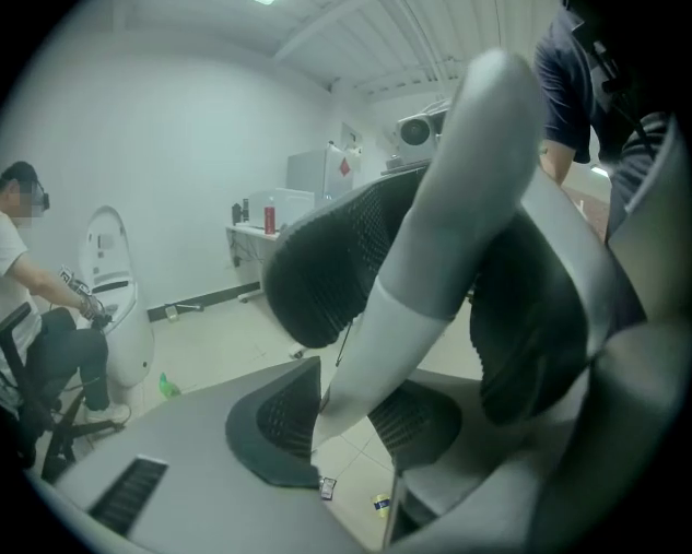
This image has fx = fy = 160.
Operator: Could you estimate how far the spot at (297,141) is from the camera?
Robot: about 58.8 inches
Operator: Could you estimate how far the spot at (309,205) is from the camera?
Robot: about 40.9 inches
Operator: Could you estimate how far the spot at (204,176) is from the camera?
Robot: about 38.6 inches
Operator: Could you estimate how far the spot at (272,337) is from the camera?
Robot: about 45.2 inches
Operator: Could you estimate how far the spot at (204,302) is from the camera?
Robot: about 51.1 inches
